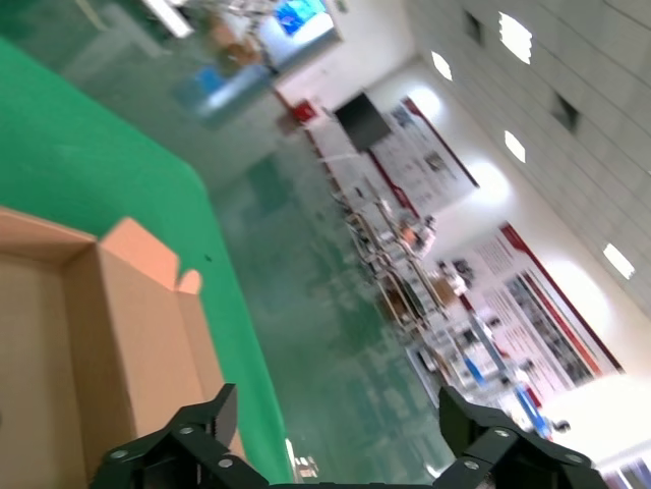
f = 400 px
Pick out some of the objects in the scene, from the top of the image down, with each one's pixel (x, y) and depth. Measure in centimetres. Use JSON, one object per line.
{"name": "red box", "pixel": [303, 112], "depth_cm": 629.5}
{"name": "black monitor", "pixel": [362, 122], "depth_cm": 555.8}
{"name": "red and white poster", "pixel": [415, 162], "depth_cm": 549.7}
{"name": "red and white poster", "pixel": [506, 281], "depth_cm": 464.6}
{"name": "brown cardboard box", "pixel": [447, 295], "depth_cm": 454.4}
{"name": "brown cardboard box", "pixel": [102, 342], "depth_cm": 36.6}

